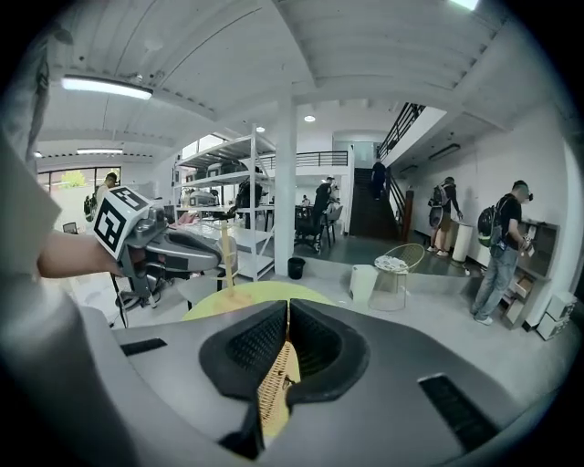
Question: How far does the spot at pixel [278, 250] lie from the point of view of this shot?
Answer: 201.6 cm

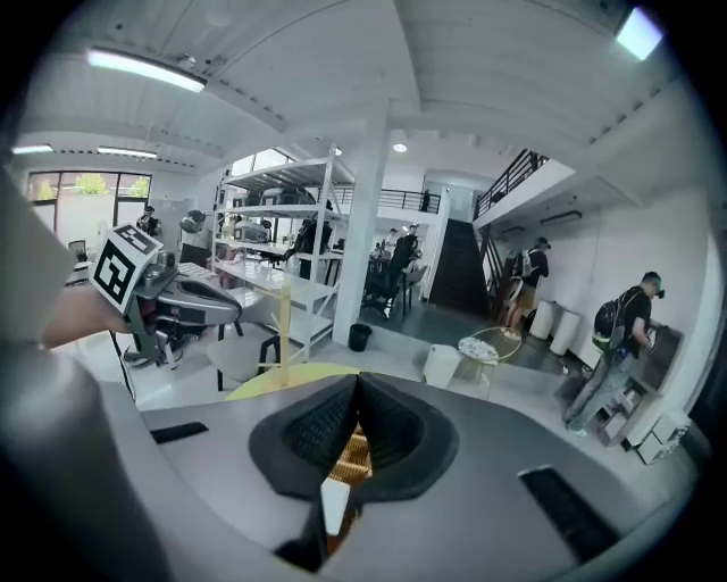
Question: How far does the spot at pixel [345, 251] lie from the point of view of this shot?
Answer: 182.3 cm

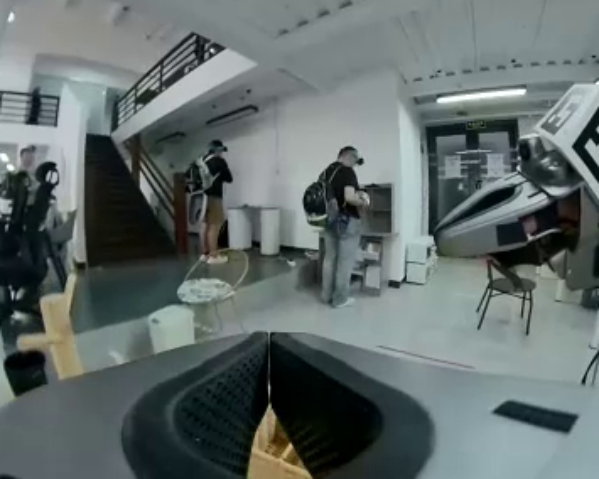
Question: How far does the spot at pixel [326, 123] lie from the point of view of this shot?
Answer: 345.6 cm

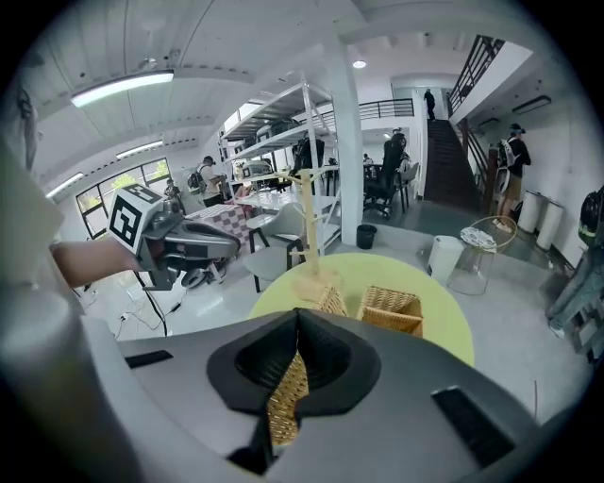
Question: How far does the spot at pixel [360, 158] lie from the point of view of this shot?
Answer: 145.7 cm

